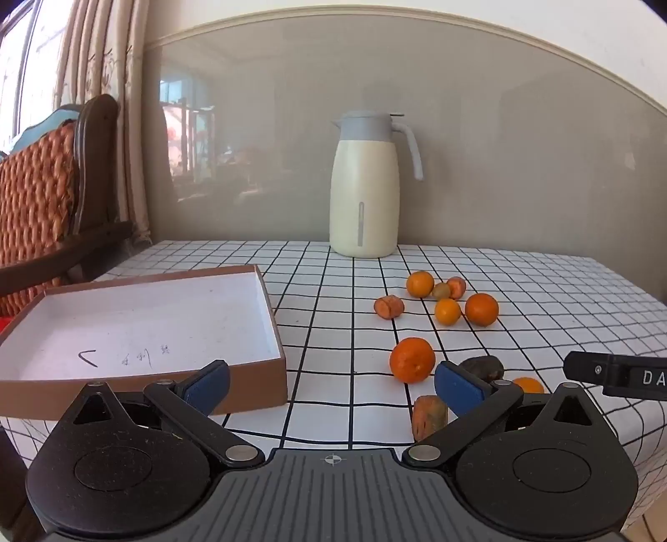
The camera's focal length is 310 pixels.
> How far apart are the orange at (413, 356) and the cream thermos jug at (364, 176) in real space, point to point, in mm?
365 mm.
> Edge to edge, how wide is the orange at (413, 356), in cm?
3.9 cm.
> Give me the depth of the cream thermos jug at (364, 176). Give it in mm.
509 mm.
